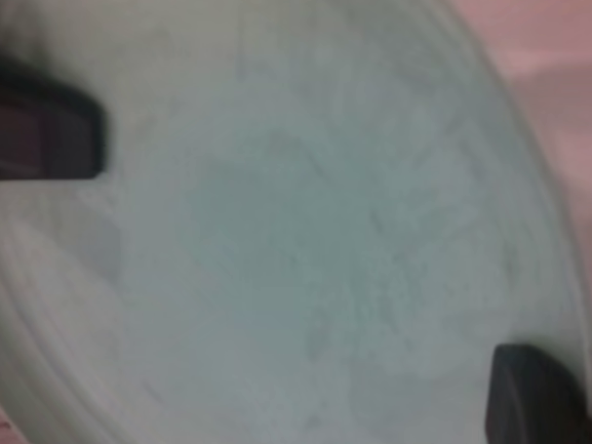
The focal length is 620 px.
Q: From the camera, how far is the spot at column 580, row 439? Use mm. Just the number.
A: 90
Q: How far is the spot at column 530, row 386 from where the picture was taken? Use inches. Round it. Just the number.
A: 4
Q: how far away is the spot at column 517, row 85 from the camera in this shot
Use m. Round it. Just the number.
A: 0.25
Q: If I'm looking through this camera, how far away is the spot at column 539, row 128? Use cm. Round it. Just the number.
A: 24
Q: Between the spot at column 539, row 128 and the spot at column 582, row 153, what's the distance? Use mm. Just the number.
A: 20
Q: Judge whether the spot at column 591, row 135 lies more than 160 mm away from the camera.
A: yes
